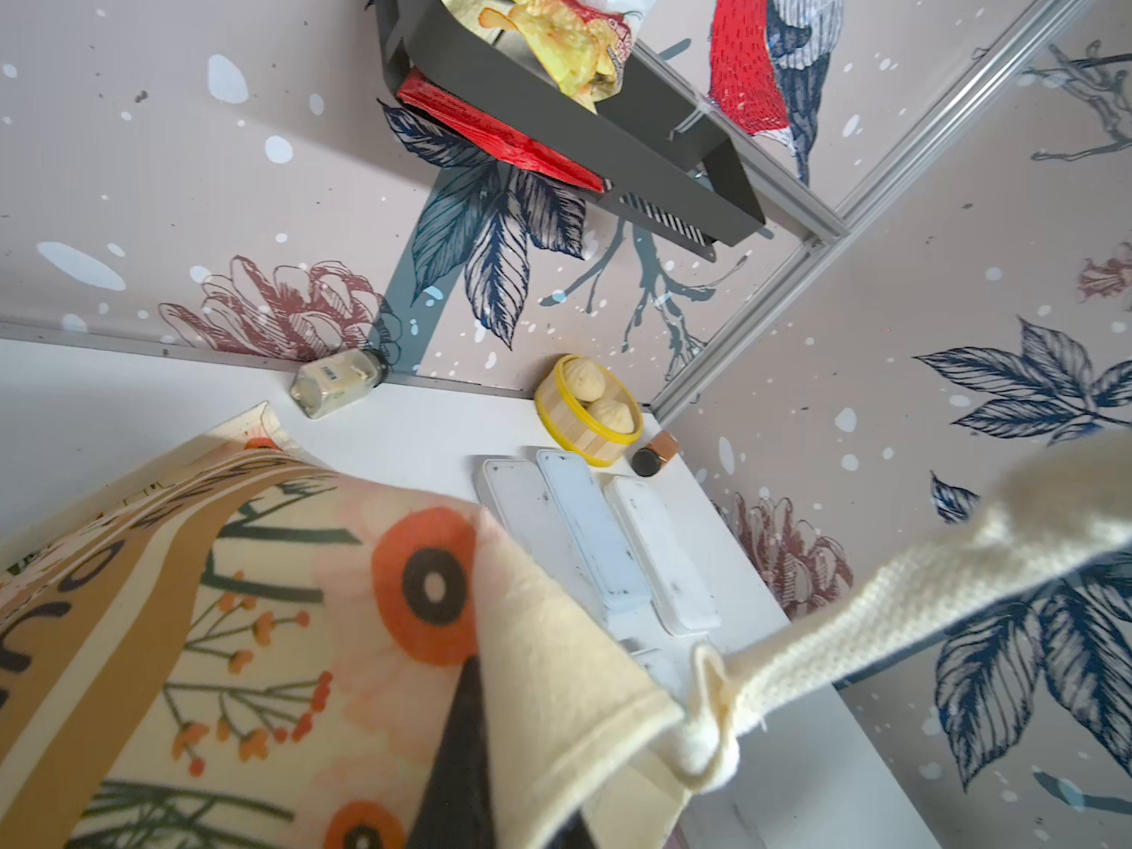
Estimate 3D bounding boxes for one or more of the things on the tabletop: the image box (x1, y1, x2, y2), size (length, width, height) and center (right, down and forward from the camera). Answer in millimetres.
1. small glass bottle: [289, 349, 389, 419], [97, 49, 44], [-247, -41, 525] mm

